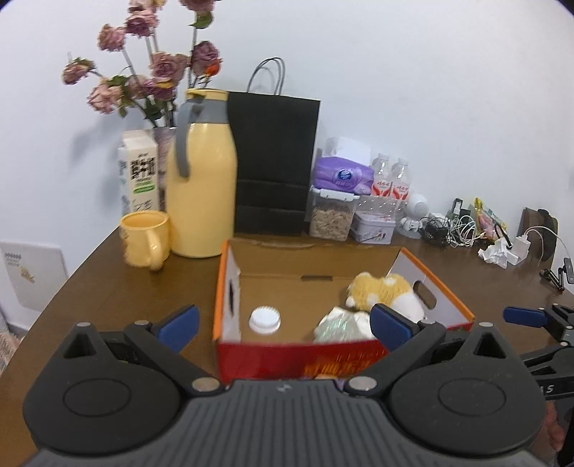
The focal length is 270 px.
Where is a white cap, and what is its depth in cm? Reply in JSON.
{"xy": [266, 320], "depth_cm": 33.8}
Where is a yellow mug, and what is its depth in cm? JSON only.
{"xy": [144, 231], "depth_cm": 40.7}
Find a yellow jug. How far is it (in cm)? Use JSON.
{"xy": [202, 159], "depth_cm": 42.3}
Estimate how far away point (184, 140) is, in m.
0.376
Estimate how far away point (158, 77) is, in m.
0.387
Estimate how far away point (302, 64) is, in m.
0.585
